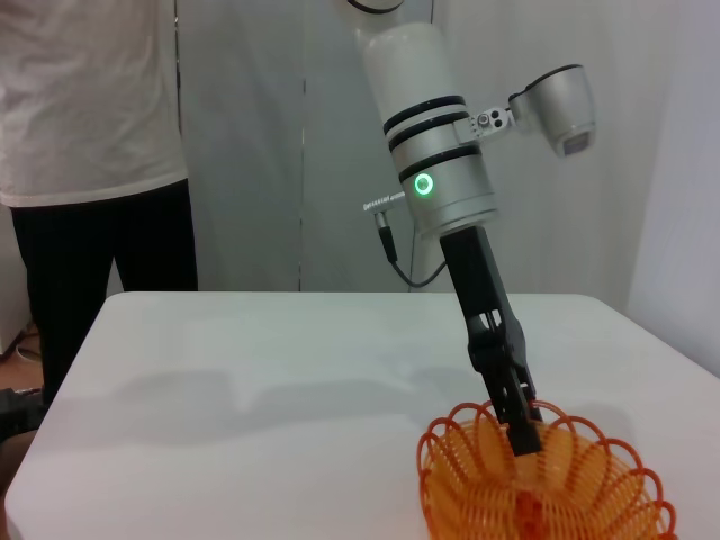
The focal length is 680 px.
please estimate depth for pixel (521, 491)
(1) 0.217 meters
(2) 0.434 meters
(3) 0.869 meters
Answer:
2
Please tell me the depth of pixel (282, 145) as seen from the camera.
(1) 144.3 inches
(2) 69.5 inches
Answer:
2
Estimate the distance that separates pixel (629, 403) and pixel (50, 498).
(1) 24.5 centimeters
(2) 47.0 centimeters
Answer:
2
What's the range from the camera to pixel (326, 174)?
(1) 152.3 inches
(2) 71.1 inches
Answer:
2
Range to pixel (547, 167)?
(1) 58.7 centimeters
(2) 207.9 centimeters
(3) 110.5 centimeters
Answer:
3
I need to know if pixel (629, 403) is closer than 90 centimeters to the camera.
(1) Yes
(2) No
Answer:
1
